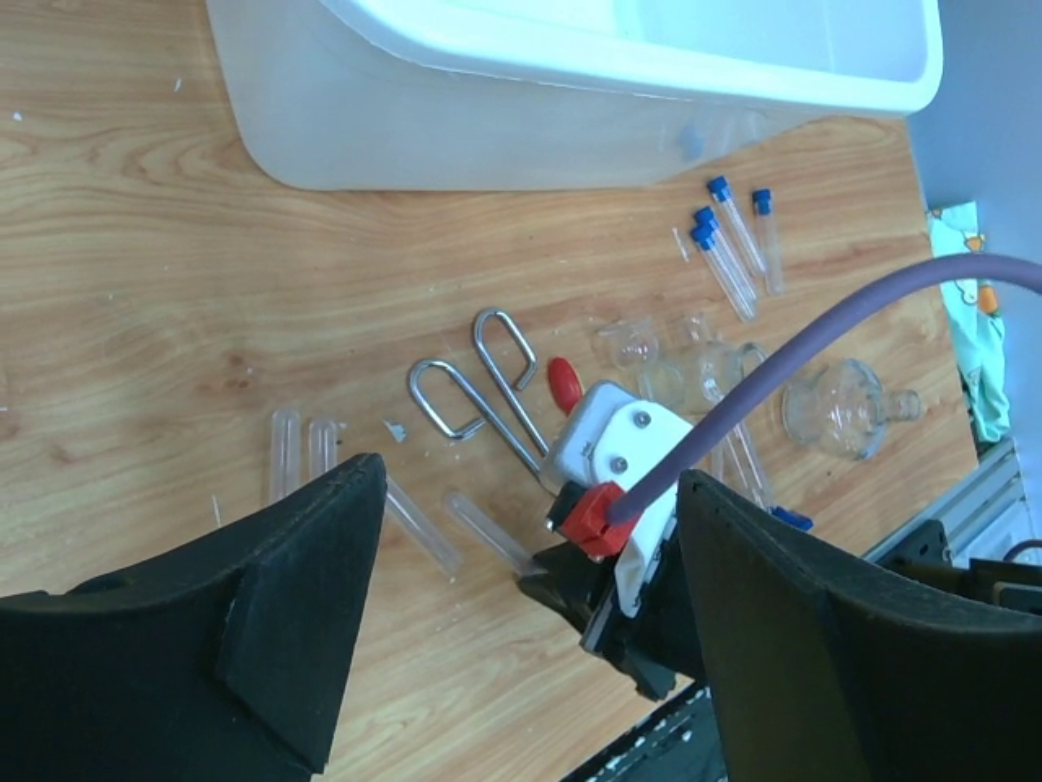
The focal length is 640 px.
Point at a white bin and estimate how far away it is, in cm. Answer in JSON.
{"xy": [355, 93], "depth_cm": 21.5}
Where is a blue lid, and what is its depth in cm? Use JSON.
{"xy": [761, 196], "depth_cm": 50.3}
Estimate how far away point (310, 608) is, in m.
0.103
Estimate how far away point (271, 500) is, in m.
0.298
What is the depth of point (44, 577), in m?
0.251
